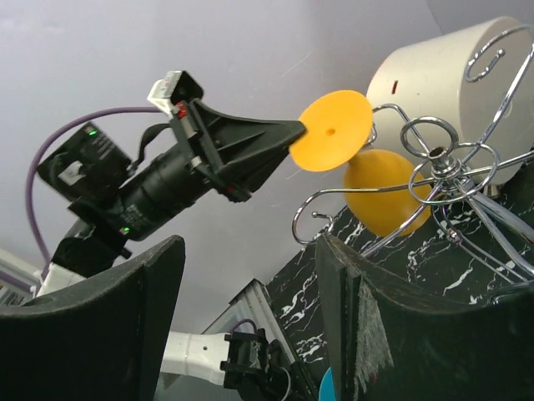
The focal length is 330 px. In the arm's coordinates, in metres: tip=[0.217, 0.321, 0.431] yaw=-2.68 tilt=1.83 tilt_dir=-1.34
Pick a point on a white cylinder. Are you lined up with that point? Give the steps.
White cylinder: at (420, 78)
Where the gripper would land, going straight down: below the image
Error right in the image ≈ 0.187 m
Error up in the image ≈ 0.381 m
Image right, in the arm's axes = (cos(yaw), sin(yaw)) = (cos(-2.68), sin(-2.68)) = (-0.895, -0.445)
Image up, in the arm's axes = (-sin(yaw), cos(yaw)) = (0.445, -0.895)
Move = error right · image right + error up · image up = 0.187 · (-0.895, -0.445) + 0.381 · (0.445, -0.895) = (0.002, -0.424) m
Target = tip + move = (0.217, 0.321) + (0.002, -0.424) = (0.219, -0.103) m
Length of the move = √(0.002² + (-0.424)²) = 0.424 m
Lined up (within 0.02 m)? 0.424 ≥ 0.02, so no
